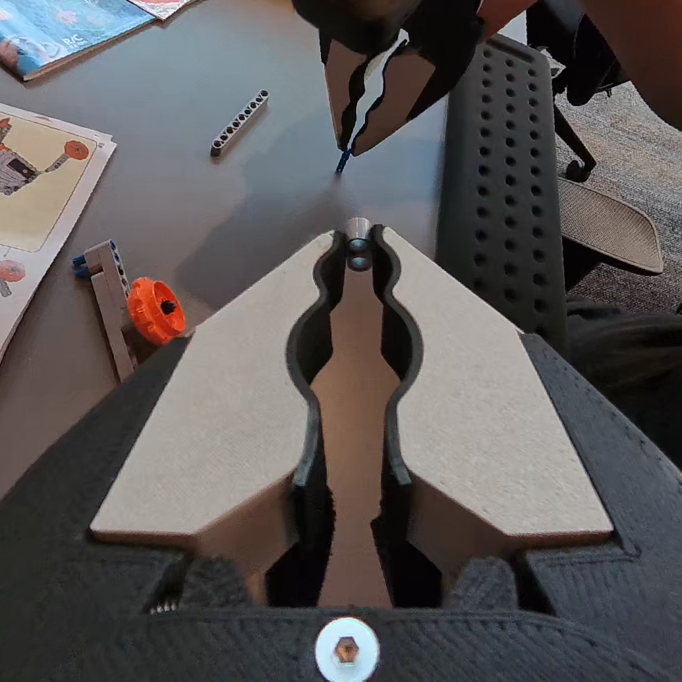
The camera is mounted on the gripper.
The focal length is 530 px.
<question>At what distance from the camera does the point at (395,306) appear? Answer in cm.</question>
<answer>Roughly 10.3 centimetres.</answer>
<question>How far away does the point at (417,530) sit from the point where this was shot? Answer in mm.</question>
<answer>Estimated at 75 millimetres.</answer>
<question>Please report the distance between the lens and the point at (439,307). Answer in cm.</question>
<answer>Looks like 10.2 centimetres.</answer>
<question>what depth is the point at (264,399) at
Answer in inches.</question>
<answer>It's roughly 3.3 inches from the lens.</answer>
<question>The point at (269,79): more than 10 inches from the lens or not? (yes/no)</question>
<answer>yes</answer>
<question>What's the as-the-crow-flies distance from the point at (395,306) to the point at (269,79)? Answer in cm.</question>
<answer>About 36.3 centimetres, straight-line.</answer>
